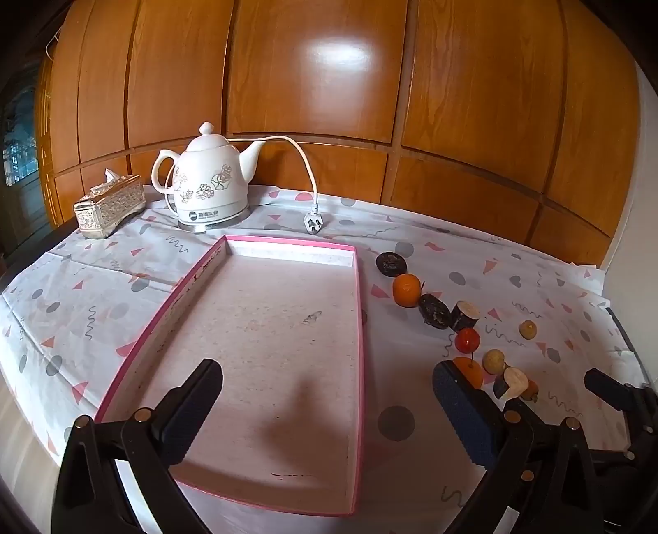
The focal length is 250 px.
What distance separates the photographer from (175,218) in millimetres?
458

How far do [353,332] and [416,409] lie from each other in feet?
0.320

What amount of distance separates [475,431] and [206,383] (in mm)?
100

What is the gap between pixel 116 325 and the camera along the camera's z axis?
0.714 ft

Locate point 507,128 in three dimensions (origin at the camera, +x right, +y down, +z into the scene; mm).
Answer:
(382, -334, 351)

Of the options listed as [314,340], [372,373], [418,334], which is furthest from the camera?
[418,334]

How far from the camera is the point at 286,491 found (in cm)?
12.4

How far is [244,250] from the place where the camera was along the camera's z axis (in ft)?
1.121

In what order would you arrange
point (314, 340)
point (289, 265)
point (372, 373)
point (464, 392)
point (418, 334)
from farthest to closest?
1. point (289, 265)
2. point (418, 334)
3. point (314, 340)
4. point (372, 373)
5. point (464, 392)

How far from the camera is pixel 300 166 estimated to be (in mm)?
501

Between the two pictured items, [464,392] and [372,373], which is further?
[372,373]

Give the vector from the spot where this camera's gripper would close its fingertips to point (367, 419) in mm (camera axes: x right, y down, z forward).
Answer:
(32, 69, 46)

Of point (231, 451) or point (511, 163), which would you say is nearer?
point (231, 451)

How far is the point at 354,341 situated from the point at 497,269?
32.1cm

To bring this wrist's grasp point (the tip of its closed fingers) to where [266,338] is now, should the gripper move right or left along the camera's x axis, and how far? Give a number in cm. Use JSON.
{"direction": "left", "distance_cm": 5.7}

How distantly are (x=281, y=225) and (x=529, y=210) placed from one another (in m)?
0.573

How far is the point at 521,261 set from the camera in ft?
1.459

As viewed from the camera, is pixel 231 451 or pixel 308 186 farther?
pixel 308 186

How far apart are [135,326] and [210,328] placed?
9.8 centimetres

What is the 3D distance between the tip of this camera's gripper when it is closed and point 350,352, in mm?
103

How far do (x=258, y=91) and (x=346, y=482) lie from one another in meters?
0.635

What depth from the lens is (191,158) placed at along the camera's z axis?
0.351 metres

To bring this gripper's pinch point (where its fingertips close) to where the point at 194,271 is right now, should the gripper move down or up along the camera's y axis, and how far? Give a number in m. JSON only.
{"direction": "up", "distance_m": 0.053}

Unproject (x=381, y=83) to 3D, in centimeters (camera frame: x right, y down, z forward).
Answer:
(10.8, -39.7, 36.5)

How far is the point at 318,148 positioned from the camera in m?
0.473

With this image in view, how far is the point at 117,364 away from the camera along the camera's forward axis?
0.178 m

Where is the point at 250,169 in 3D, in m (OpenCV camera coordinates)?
(-0.141, -0.217, 0.417)
